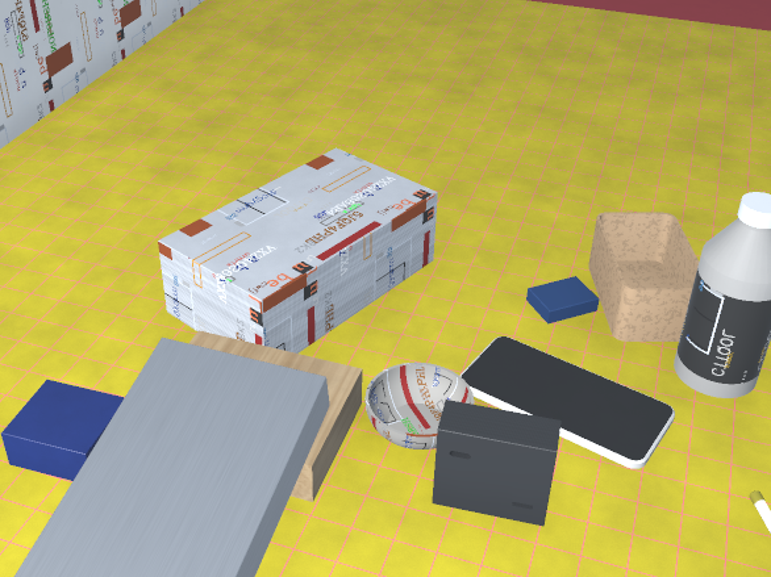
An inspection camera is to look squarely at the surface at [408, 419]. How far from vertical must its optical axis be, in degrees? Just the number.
0

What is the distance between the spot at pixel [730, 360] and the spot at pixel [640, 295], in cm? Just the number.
9.0

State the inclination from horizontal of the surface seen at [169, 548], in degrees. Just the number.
11

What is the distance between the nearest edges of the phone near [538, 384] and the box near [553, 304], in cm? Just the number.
4.3

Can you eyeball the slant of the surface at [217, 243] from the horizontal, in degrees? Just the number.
0

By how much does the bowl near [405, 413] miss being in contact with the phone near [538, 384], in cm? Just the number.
2.1

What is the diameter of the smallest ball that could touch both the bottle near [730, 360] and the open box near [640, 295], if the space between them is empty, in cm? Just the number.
0.7

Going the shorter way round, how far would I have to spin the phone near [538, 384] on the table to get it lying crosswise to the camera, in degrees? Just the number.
34

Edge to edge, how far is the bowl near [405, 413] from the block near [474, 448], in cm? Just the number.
0.7

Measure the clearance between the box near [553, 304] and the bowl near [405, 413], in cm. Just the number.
13.6

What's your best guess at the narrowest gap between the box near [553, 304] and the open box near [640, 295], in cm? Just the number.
0.6

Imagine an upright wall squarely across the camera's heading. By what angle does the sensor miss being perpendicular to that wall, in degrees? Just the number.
54

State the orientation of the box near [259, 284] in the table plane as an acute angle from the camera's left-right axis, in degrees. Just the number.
50

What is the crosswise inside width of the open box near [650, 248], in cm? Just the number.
6.8

